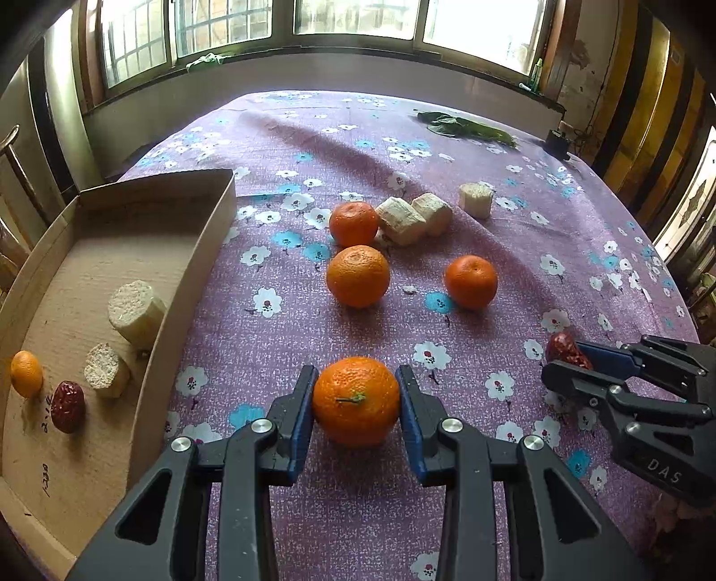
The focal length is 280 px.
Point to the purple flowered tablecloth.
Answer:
(514, 250)

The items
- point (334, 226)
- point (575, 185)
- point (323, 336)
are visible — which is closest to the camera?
point (323, 336)

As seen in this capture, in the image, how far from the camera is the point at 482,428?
12.3cm

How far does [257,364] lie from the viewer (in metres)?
0.136

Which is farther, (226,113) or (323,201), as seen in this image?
(226,113)

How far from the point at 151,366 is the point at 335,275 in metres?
0.105

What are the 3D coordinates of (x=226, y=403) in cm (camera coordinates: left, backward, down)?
(6.6, -12.2, 5.2)

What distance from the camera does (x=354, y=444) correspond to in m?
0.099

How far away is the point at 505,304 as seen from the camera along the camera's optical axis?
0.568 feet

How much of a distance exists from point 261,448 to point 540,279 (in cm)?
20.1

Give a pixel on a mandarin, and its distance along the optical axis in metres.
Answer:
[355, 402], 0.093 metres

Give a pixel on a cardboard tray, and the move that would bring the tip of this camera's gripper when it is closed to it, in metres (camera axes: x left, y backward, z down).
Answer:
(197, 250), offset (0.093, -0.009, -0.065)

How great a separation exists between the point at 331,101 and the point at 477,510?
23.76 inches

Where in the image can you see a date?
(66,405)

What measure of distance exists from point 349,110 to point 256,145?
21.8 centimetres

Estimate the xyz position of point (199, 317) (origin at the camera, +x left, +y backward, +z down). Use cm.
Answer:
(9.6, -14.9, 1.0)

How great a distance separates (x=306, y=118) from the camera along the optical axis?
37.1cm

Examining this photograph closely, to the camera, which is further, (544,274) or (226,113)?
(226,113)

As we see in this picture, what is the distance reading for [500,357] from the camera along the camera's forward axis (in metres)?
0.148

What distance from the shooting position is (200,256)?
144mm

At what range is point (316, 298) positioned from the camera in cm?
16.4
